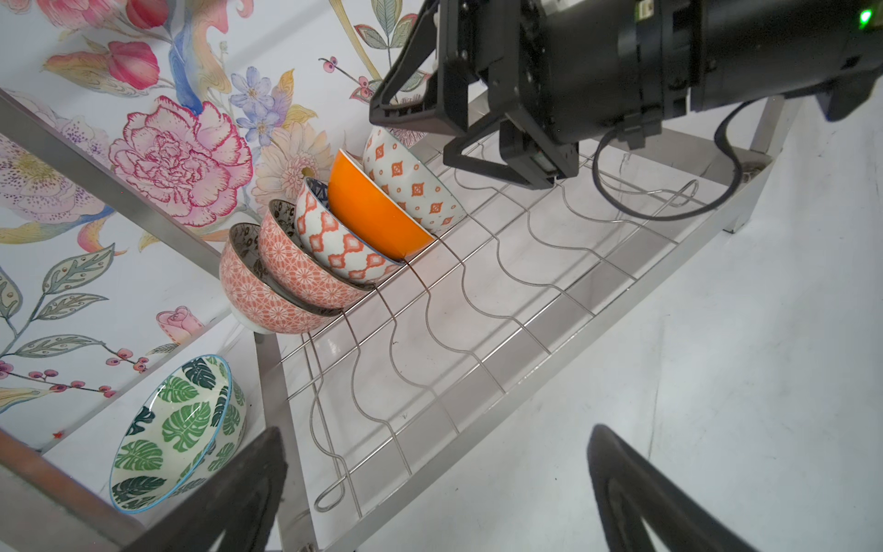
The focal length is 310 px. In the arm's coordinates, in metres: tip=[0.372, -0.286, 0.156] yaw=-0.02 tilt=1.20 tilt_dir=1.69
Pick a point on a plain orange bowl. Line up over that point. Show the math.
Plain orange bowl: pixel (373, 210)
Going straight down, the gripper lands at: (517, 501)
Offset right in the image ≈ -0.064 m
Offset up in the image ≈ 0.166 m
Image right, in the arm's axes = (cos(yaw), sin(yaw)) = (cos(-0.02), sin(-0.02)) = (1.000, -0.020)
Image up, in the arm's axes = (-sin(yaw), cos(yaw)) = (0.020, 1.000)
Move = offset right · image right + offset up · image up = -0.064 · (1.000, -0.020) + 0.166 · (0.020, 1.000) = (-0.061, 0.167) m
Target = tip + move = (0.372, -0.286) + (-0.061, 0.167) = (0.311, -0.119) m
Distance to move = √((-0.061)² + 0.167²) = 0.178 m
Lined up before moving (within 0.02 m)? 0.178 ≥ 0.02, so no
